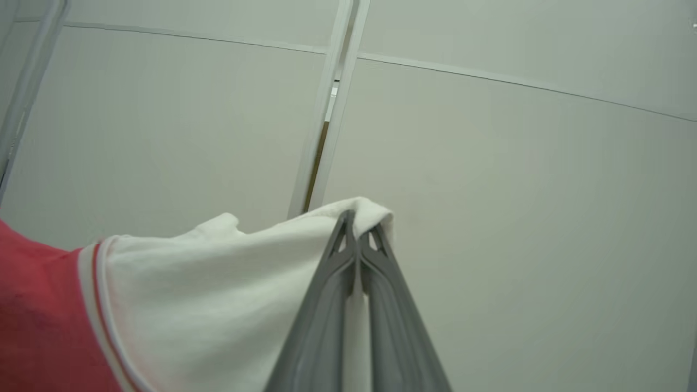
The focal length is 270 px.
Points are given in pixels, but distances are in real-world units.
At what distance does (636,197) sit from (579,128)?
0.759 feet

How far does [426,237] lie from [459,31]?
585 millimetres

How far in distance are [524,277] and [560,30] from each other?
69.3cm

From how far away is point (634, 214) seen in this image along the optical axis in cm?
66.7

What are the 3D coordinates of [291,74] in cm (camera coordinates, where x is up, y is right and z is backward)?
(34.9, -16.6, -77.1)

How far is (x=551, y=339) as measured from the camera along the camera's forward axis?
63.4 cm

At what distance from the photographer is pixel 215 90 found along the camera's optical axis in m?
0.777

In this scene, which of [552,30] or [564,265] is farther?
[552,30]

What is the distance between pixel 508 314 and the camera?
648 mm

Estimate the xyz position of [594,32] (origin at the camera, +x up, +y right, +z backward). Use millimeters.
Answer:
(460, 695, -723)

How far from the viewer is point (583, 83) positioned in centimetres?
71.3

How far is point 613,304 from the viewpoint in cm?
64.0

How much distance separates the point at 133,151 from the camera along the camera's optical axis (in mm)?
769

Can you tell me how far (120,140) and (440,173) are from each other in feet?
3.044

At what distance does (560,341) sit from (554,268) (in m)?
0.173

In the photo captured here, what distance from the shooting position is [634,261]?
2.137 ft

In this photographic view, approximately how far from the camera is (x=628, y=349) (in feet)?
2.034

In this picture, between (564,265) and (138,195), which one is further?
(138,195)

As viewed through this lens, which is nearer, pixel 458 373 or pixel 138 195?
pixel 458 373

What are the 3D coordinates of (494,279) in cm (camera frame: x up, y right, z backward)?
(-21.0, 36.3, -66.3)

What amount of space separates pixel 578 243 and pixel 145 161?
1.195 meters
